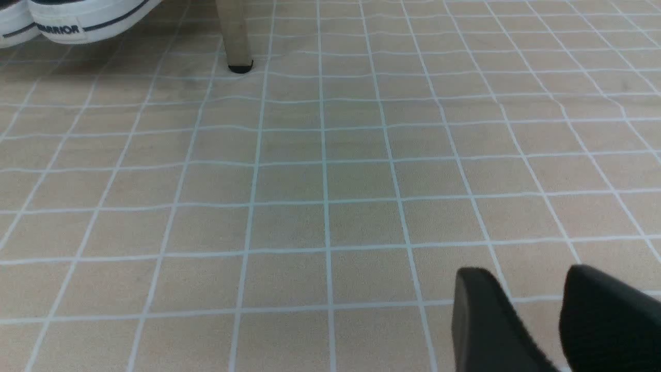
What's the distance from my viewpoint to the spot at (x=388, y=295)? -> 25.2 cm
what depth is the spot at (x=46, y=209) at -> 29.3 cm
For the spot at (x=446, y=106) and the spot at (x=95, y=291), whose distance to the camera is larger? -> the spot at (x=446, y=106)
